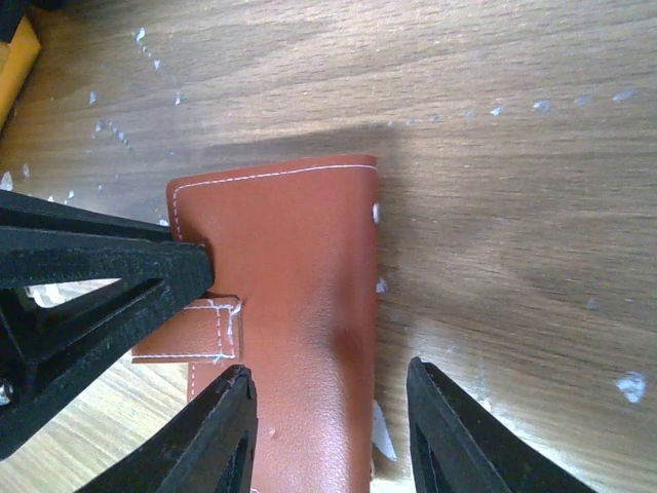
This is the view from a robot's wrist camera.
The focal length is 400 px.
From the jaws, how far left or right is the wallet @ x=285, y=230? About 0.5 in left.
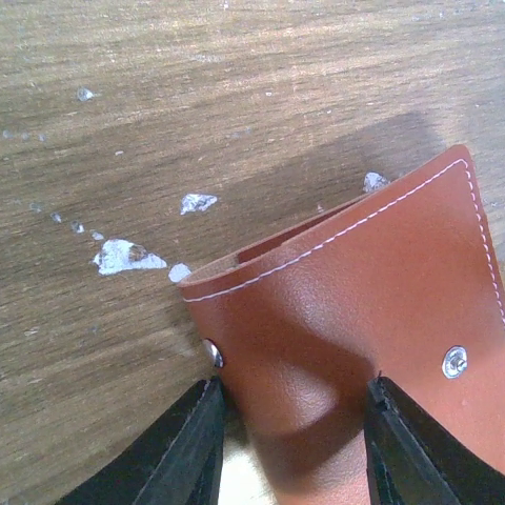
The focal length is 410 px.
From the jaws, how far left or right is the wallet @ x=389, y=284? About 0.9 in right.
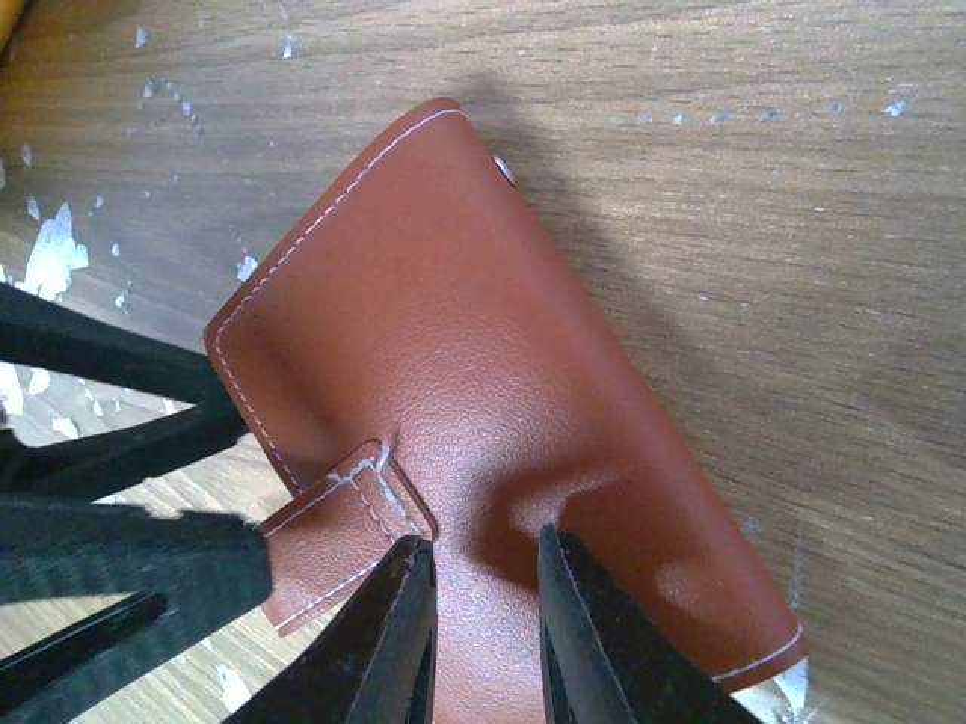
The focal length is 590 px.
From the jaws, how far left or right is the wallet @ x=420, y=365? About 0.5 in left.
